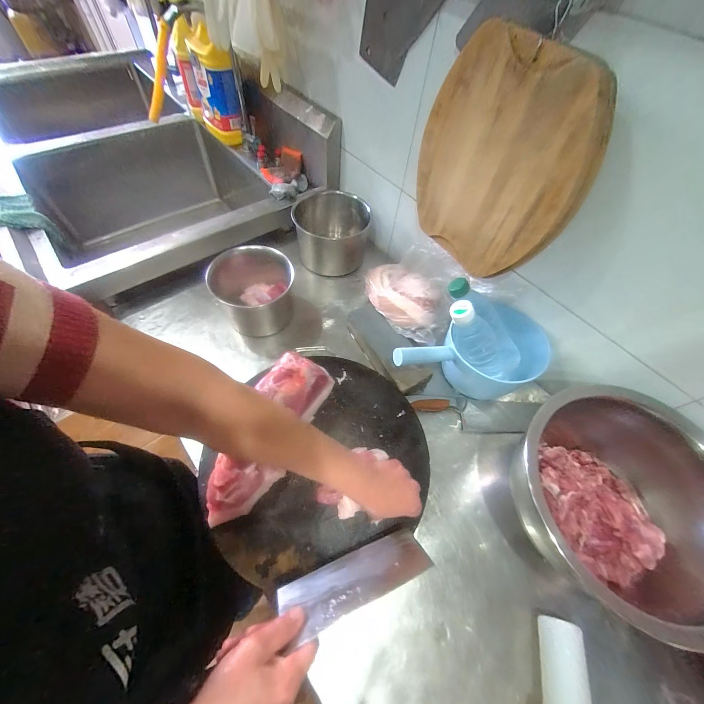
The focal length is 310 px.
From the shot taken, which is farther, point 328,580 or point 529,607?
point 529,607

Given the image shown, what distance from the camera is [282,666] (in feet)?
0.904

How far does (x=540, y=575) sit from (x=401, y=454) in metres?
0.265

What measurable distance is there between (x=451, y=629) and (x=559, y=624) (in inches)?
5.38

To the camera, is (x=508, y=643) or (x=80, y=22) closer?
(x=508, y=643)

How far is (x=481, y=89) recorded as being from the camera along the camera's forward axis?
37.4 cm

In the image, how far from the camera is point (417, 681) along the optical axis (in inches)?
15.36

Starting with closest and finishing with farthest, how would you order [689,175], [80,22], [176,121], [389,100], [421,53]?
[689,175]
[421,53]
[389,100]
[176,121]
[80,22]

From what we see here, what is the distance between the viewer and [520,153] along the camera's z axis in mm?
371

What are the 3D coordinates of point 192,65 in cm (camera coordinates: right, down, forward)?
(-41.0, -73.6, 78.8)

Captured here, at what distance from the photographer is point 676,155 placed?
1.131 ft

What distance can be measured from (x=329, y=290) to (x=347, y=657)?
2.073 feet

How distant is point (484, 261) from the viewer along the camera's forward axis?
48.0 centimetres

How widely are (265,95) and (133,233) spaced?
0.662 m

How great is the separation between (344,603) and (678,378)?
53.3cm

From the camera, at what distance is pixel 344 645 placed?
399mm

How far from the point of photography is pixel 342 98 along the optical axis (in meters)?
0.716

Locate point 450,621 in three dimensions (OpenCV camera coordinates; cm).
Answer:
(13.6, 37.2, 42.3)

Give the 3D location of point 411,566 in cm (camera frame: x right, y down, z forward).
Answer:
(6.7, 24.1, 34.6)

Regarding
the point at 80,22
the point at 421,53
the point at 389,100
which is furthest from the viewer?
the point at 80,22

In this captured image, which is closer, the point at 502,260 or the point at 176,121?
the point at 502,260

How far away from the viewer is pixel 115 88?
1.076 meters

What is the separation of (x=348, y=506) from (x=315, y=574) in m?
0.087
